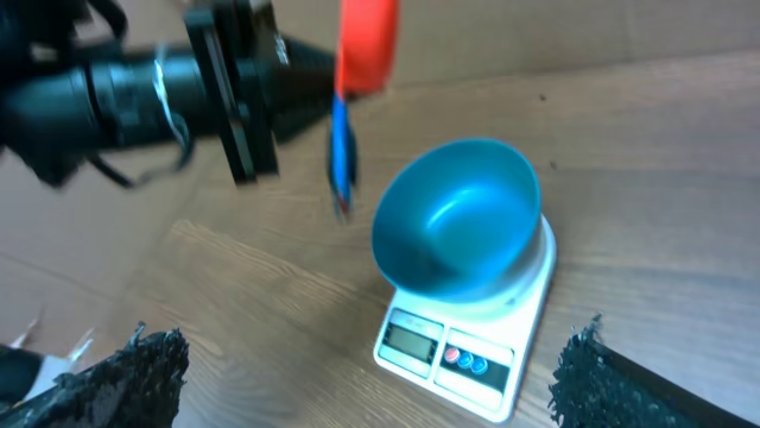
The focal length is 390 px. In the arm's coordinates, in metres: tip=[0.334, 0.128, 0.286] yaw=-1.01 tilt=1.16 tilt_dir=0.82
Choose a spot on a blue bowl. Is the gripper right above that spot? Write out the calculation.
Blue bowl: at (455, 225)
Going straight down, the gripper lands: below the image
Gap right in the image ≈ -0.052 m
Gap up in the image ≈ 0.218 m
Image right, in the arm's axes = (cos(yaw), sin(yaw)) = (cos(-1.01), sin(-1.01)) = (0.532, -0.847)
Image up, in the arm's axes = (-sin(yaw), cos(yaw)) = (0.847, 0.532)
Move = gap right × image right + gap up × image up = -0.052 × (0.532, -0.847) + 0.218 × (0.847, 0.532) = (0.157, 0.160) m
New position = tip + move = (0.334, 0.128) + (0.157, 0.160) = (0.491, 0.288) m
Length of the move = √(0.157² + 0.160²) = 0.224 m
Lined up (within 0.02 m)? 0.224 ≥ 0.02, so no
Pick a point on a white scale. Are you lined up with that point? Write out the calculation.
White scale: at (455, 346)
Going straight down, the gripper lands: below the image
Gap right in the image ≈ -0.075 m
Gap up in the image ≈ 0.095 m
Image right, in the arm's axes = (cos(yaw), sin(yaw)) = (cos(-1.01), sin(-1.01)) = (0.532, -0.847)
Image up, in the arm's axes = (-sin(yaw), cos(yaw)) = (0.847, 0.532)
Move = gap right × image right + gap up × image up = -0.075 × (0.532, -0.847) + 0.095 × (0.847, 0.532) = (0.041, 0.114) m
New position = tip + move = (0.334, 0.128) + (0.041, 0.114) = (0.375, 0.242) m
Length of the move = √(0.041² + 0.114²) = 0.121 m
Lined up (within 0.02 m)? 0.121 ≥ 0.02, so no
